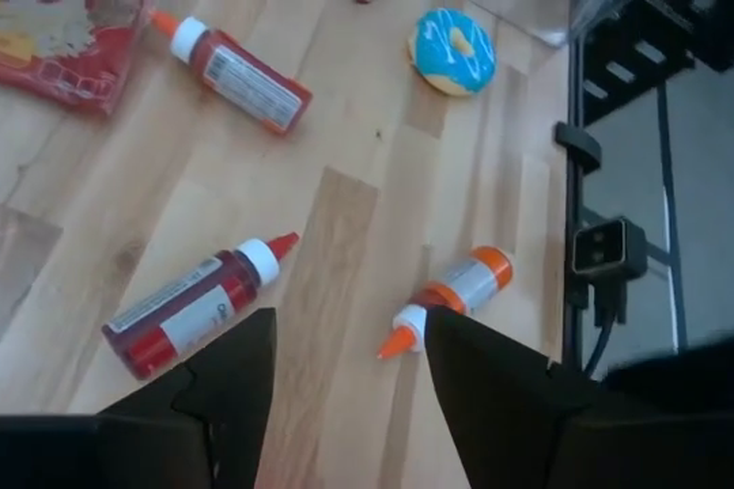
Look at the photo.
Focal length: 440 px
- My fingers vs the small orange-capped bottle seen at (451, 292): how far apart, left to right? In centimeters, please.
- 7.8 cm right or so.
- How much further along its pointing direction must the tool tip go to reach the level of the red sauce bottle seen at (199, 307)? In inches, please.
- The red sauce bottle seen at (199, 307) is 4.2 in ahead.
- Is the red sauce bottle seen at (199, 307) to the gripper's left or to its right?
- Left, I think.
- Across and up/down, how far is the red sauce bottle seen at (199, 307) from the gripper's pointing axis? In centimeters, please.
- To line the gripper up with the red sauce bottle seen at (199, 307) in its own frame, it should move 7.1 cm left and 5.0 cm down.
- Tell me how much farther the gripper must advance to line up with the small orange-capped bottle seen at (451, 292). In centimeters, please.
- Looks like 16.7 cm.
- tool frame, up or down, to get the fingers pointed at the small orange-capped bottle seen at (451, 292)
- For pointing at the small orange-capped bottle seen at (451, 292), the required vertical shift in the end effector's frame is down.
